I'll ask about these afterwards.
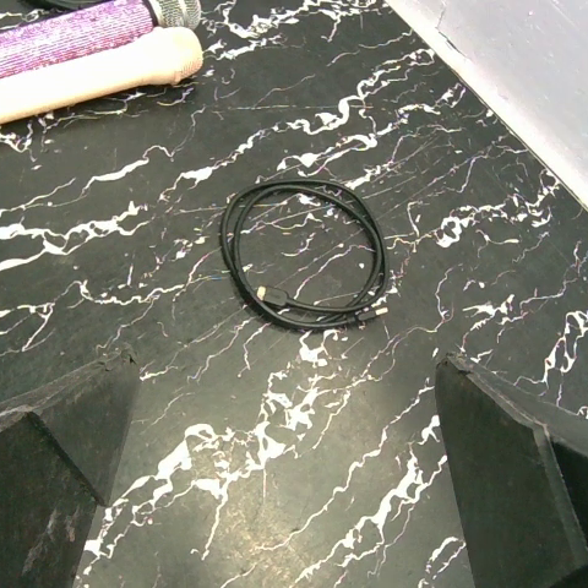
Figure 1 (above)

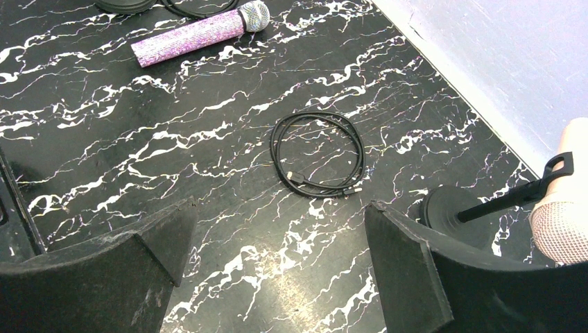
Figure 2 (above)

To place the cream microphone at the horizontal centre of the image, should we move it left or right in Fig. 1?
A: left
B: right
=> B
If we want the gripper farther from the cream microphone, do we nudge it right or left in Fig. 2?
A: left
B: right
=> A
